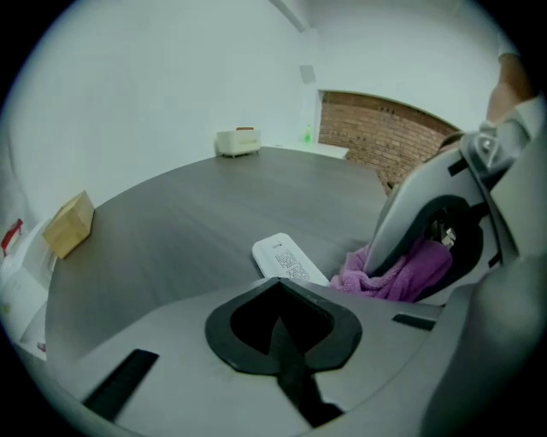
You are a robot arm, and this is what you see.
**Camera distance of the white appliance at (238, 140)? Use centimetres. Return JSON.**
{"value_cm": 54.6}

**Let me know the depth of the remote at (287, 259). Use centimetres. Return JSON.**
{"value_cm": 13.9}

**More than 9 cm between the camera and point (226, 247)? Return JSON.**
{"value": true}

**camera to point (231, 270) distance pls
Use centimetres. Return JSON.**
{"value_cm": 13.6}

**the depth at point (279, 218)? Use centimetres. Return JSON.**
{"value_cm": 21.5}

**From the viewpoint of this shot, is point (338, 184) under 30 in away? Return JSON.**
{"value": true}

